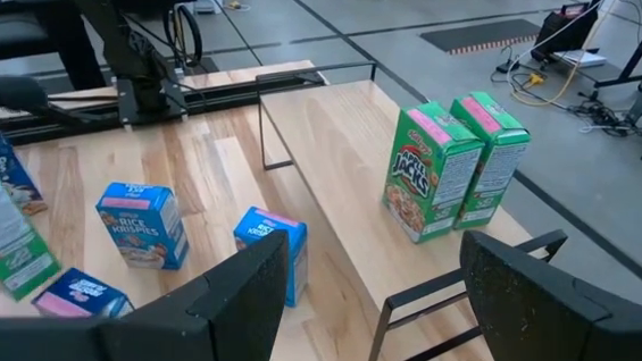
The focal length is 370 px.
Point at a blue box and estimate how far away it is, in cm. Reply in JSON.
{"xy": [77, 296], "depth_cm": 33.1}
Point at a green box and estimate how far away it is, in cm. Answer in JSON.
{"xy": [503, 135], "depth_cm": 31.9}
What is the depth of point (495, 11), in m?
4.202
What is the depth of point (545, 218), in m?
1.815
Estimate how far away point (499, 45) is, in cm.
342.4
